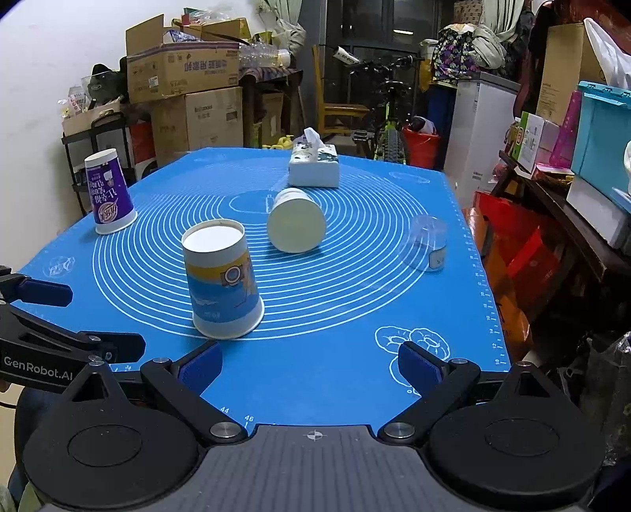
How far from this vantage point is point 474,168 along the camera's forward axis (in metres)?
1.336

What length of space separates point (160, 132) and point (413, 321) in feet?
4.265

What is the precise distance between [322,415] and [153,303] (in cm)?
20.5

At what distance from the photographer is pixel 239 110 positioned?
1270 millimetres

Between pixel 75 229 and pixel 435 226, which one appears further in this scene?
pixel 75 229

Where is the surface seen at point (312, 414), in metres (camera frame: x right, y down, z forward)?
(-0.002, 0.099, 0.196)

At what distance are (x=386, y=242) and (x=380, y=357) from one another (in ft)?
0.615

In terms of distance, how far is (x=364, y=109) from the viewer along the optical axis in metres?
1.931

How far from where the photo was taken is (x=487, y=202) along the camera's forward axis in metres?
1.008

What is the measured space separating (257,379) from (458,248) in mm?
319

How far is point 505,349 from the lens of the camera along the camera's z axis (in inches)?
9.45

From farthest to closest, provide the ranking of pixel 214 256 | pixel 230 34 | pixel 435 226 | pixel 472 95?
pixel 472 95 > pixel 230 34 > pixel 435 226 > pixel 214 256

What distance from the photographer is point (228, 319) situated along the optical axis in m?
0.236

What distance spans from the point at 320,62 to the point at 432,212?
2.019 meters

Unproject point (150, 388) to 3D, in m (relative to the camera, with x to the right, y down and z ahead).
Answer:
(-0.050, 0.034, 0.074)

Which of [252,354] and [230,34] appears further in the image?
[230,34]

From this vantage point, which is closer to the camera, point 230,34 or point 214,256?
point 214,256

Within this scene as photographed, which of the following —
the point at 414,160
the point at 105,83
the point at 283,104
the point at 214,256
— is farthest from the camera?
the point at 414,160

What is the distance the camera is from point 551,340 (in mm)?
623

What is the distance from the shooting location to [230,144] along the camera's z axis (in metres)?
1.301

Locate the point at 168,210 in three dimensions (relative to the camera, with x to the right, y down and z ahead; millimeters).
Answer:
(-248, -111, 445)

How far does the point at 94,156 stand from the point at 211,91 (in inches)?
36.58

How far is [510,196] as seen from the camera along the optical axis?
108.8cm
